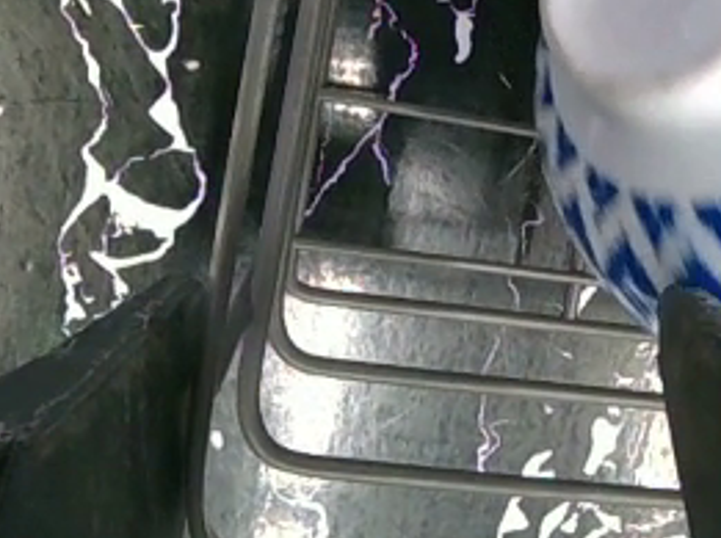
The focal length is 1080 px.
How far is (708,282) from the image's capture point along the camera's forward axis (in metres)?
0.15

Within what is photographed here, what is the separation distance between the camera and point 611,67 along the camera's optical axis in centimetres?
14.5

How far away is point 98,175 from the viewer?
230 millimetres

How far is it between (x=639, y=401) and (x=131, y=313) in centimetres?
16.5

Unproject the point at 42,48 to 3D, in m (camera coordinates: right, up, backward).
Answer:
(-0.064, 0.045, -0.222)

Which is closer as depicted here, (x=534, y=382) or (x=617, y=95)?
(x=617, y=95)

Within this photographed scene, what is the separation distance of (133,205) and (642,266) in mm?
118

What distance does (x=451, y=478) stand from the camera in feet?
0.84

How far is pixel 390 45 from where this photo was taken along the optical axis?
0.23m

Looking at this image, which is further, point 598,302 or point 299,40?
point 598,302

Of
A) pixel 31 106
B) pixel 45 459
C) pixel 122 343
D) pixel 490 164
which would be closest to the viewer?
pixel 45 459

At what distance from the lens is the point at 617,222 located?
0.518ft

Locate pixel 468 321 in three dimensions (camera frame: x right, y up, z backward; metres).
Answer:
(0.025, -0.012, -0.253)

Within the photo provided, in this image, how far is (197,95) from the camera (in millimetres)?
230

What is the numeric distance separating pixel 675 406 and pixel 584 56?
0.05 m

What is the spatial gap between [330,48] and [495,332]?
0.08 meters

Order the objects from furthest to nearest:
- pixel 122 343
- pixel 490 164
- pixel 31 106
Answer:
pixel 490 164, pixel 31 106, pixel 122 343

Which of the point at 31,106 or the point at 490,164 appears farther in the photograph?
the point at 490,164

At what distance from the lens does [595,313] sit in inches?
10.15

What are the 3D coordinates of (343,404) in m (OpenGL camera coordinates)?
(-0.003, -0.031, -0.251)

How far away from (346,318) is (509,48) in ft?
0.23

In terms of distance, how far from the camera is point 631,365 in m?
0.26

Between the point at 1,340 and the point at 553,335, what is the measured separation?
0.12m
